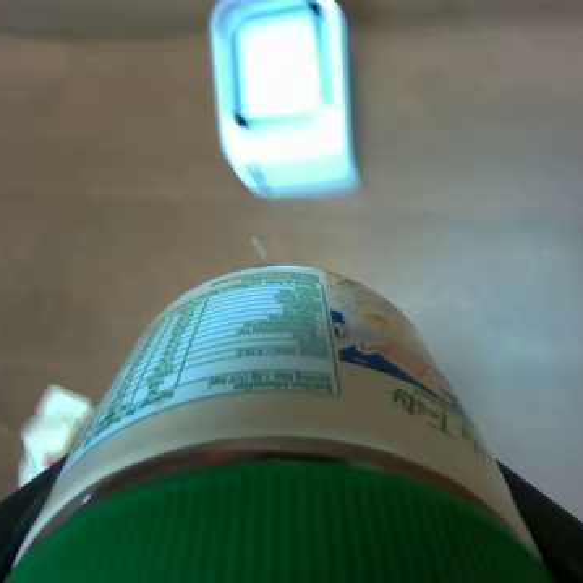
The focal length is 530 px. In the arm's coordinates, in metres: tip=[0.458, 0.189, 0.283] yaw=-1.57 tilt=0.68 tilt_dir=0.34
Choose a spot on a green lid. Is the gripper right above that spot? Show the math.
Green lid: at (258, 520)
Where the gripper would land: (287, 482)
Error right in the picture ≈ 0.009 m (as if seen from straight overhead; perspective puts the point's pixel left of the landing spot)
Error up in the picture ≈ 0.003 m
Picture right, in the arm's axes = (cos(yaw), sin(yaw)) = (cos(-1.57), sin(-1.57)) = (0.001, -1.000)
Picture up, in the arm's axes = (-sin(yaw), cos(yaw)) = (1.000, 0.001)
Move = error right × picture right + error up × picture up = 0.009 × (0.001, -1.000) + 0.003 × (1.000, 0.001) = (0.003, -0.009) m
Target = tip + move = (0.458, 0.189) + (0.003, -0.009) = (0.461, 0.180) m
Length of the move = √(0.003² + (-0.009)²) = 0.009 m
Lined up (within 0.02 m)? 0.009 < 0.02, so yes
